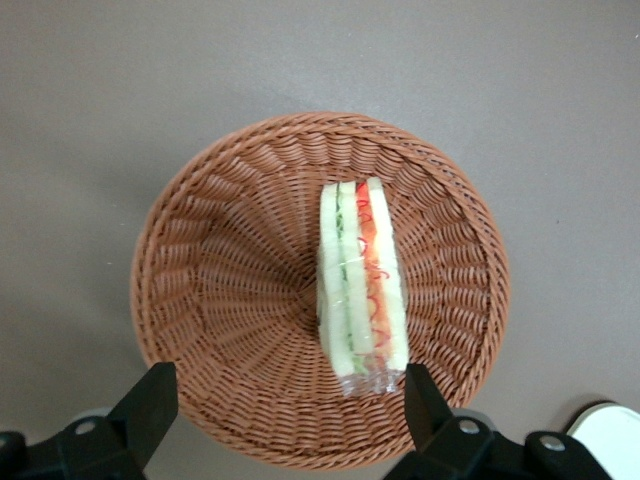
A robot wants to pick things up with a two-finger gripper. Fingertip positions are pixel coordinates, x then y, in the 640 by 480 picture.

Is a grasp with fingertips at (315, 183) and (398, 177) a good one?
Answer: No

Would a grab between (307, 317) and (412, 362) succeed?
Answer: Yes

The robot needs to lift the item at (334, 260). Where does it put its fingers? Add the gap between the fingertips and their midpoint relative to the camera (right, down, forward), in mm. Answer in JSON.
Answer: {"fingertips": [[298, 310], [431, 304]], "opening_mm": 85, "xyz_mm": [27, 40, 249]}

